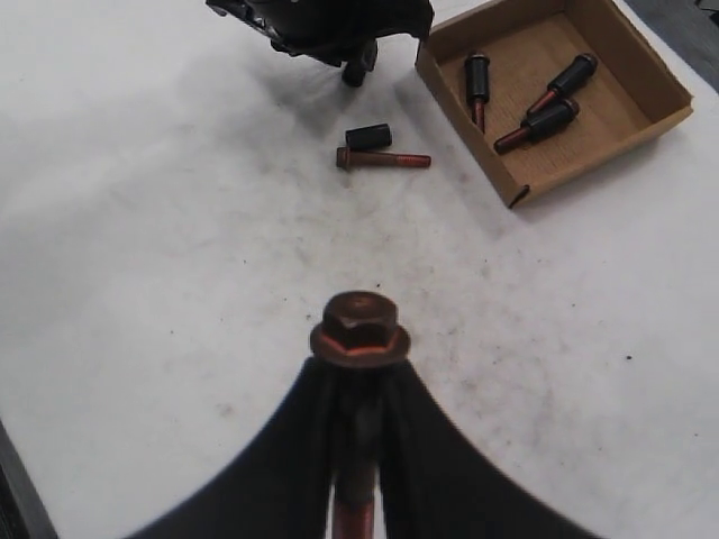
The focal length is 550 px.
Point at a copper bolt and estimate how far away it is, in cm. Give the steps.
Position in the image: (348, 160)
Edges: (336, 158), (430, 158)
Size in pixels = 430 - 336 = 94 px
Actual size ~ 7.3 cm
Depth = focal length * actual size / size in pixels = 550 * 7.3 / 94 = 42.7 cm
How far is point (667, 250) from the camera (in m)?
0.42
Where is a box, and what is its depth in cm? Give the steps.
Position in the image: (633, 100)
Edges: (462, 137), (632, 26)
Size in pixels = sqrt((632 - 462)**2 + (137 - 26)**2) = 203 px
Actual size ~ 16.2 cm
Depth = focal length * actual size / size in pixels = 550 * 16.2 / 203 = 43.9 cm
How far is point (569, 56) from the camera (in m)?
0.47
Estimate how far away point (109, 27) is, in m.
0.47
